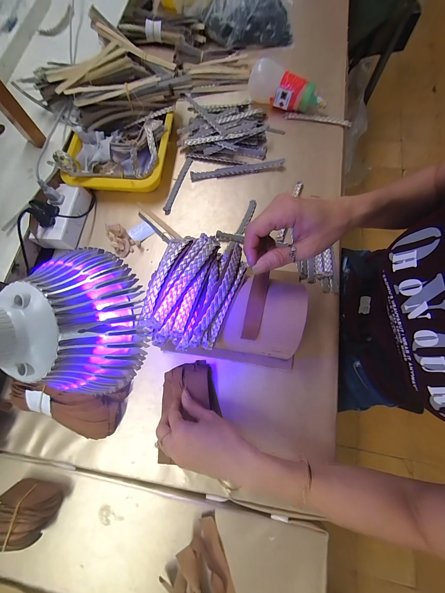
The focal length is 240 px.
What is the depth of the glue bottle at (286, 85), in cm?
50.0
